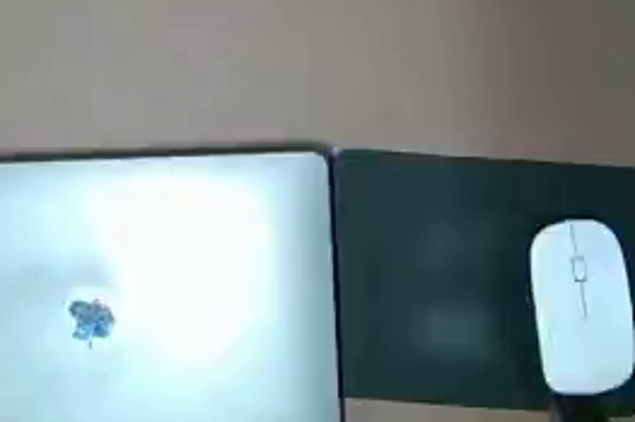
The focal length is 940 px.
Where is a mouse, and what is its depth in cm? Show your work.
Pixel: (583, 307)
Edges: (571, 219), (594, 394)
Apparent size = sqrt((594 - 571)**2 + (394 - 219)**2) = 177 px
True size ~ 11.1 cm
Depth = focal length * true size / apparent size = 940 * 11.1 / 177 = 58.9 cm
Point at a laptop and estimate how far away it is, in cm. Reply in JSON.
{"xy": [138, 305], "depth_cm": 59.1}
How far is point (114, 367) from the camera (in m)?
0.60
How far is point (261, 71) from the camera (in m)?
0.58
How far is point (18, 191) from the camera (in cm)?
58.4
